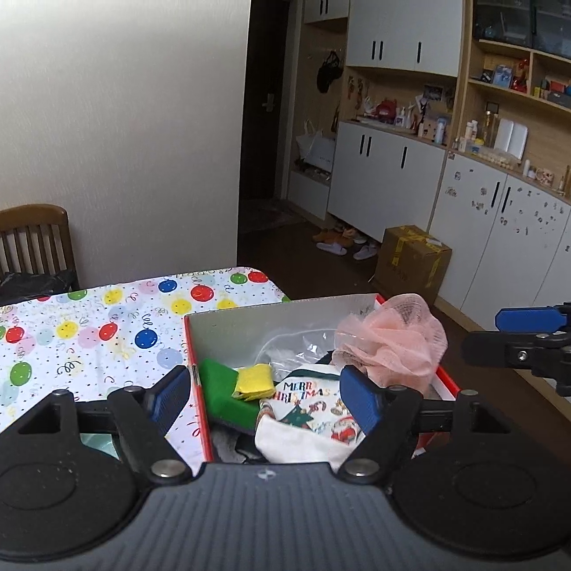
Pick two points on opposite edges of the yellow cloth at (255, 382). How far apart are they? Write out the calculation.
True span ≈ 4.1 cm
Edge pixels: (235, 386), (271, 379)
Span in pixels = √((271 - 235)² + (386 - 379)²) = 37 px
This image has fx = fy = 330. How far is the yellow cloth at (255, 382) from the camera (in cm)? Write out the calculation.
Distance from the camera = focal length × true span / span in pixels = 330 × 4.1 / 37 = 36.6 cm
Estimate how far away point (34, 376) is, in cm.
40.9
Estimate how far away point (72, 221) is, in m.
1.096
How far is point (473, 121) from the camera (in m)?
1.501
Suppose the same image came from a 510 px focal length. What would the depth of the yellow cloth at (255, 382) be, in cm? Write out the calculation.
Distance from the camera = focal length × true span / span in pixels = 510 × 4.1 / 37 = 56.5 cm
